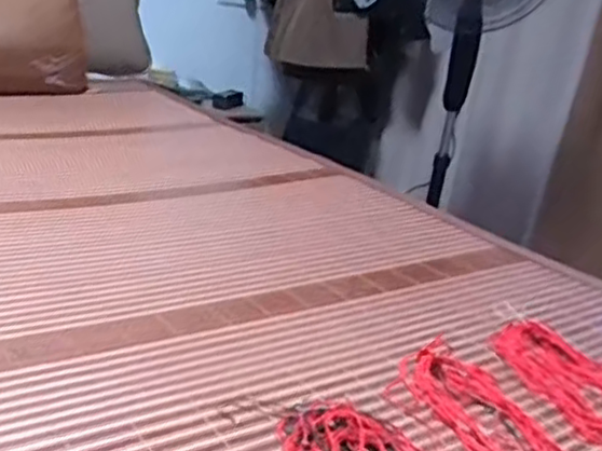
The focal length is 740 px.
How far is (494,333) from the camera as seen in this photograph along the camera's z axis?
2.914 feet

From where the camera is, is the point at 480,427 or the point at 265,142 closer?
the point at 480,427

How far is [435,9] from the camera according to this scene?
1.962 metres

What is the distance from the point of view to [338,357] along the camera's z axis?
2.664 ft

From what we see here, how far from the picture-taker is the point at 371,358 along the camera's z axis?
80.6cm

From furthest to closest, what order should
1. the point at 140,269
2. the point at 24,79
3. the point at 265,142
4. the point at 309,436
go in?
the point at 24,79 → the point at 265,142 → the point at 140,269 → the point at 309,436

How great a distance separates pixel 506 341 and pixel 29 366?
525 mm

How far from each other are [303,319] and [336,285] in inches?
4.09

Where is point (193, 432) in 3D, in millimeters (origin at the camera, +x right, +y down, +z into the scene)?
(-93, 177, 637)

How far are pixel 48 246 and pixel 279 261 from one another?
318 millimetres

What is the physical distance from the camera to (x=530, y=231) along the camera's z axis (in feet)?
8.879

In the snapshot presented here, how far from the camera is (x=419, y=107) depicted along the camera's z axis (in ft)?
8.914

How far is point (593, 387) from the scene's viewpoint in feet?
2.618

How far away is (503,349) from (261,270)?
0.321m

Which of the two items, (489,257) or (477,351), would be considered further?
(489,257)

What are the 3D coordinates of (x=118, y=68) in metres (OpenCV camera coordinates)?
(-0.522, -0.448, 2.069)

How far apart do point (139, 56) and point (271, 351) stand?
61.43 inches

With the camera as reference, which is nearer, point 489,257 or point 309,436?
point 309,436

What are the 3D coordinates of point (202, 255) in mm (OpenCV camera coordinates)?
(-140, 42, 1039)

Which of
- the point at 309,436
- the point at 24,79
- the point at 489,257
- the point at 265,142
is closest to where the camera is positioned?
the point at 309,436

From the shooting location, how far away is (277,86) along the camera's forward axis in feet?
9.139

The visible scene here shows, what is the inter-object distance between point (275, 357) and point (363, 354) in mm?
102

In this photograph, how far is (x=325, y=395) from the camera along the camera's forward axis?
71.9 centimetres
